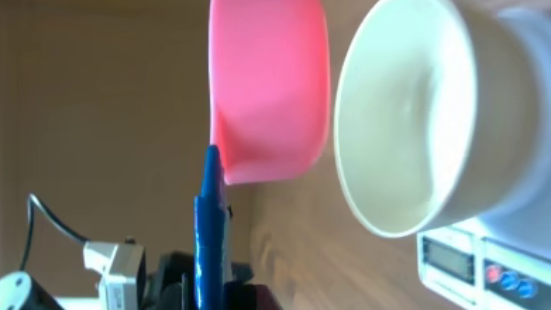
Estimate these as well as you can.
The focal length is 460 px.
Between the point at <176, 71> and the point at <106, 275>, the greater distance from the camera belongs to the point at <176, 71>.
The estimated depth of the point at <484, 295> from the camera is 35.2 centimeters.
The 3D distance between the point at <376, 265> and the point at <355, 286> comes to 6.4 centimeters.
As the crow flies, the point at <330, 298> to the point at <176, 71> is 62.7 centimeters.
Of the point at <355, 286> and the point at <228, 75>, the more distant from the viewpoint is the point at <355, 286>.
